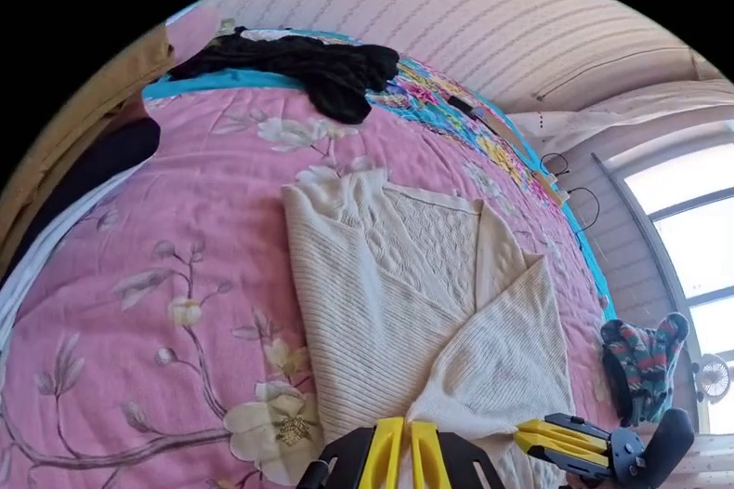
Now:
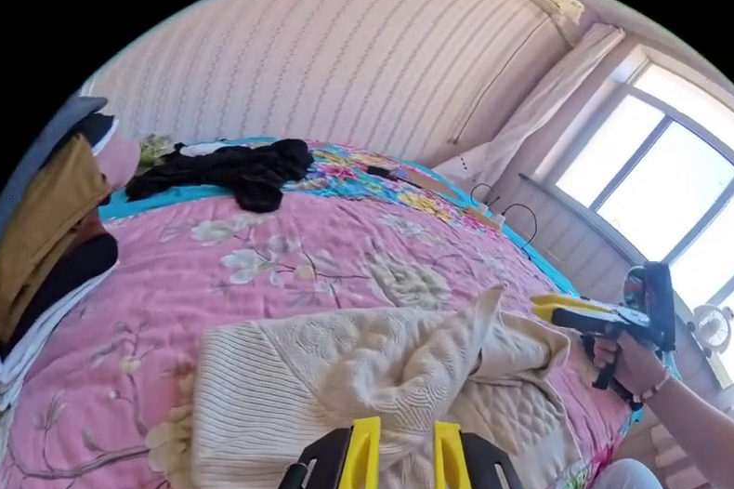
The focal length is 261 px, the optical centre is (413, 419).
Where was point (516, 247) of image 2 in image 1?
[570, 231]
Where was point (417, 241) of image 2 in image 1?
[496, 206]
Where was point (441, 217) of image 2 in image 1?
[514, 177]
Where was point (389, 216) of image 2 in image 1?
[472, 165]
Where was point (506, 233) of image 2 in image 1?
[565, 212]
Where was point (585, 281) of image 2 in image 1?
[618, 283]
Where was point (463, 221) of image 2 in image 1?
[531, 187]
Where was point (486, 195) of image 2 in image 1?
[551, 159]
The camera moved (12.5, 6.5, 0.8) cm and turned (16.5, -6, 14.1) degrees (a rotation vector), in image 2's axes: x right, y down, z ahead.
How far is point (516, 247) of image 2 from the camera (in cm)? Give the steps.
Same point in image 1: (570, 231)
Lens distortion: too large to triangulate
Depth by eye ≈ 96.5 cm
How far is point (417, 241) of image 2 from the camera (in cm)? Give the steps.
Same point in image 1: (496, 206)
Lens distortion: too large to triangulate
Depth by eye ≈ 55.5 cm
